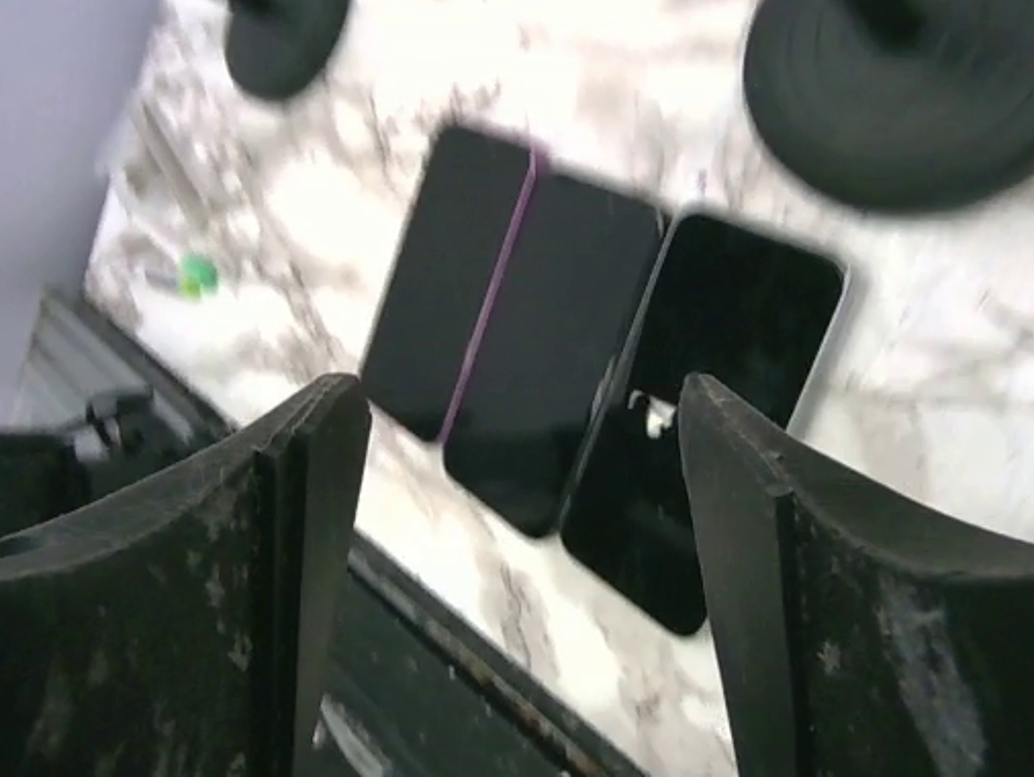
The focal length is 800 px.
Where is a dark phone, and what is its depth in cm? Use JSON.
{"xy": [587, 250], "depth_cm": 32.3}
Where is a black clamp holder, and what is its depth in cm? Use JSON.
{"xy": [932, 50], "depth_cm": 24.0}
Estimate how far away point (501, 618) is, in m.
0.339
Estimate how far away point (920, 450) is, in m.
0.245
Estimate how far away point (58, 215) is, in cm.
67.1
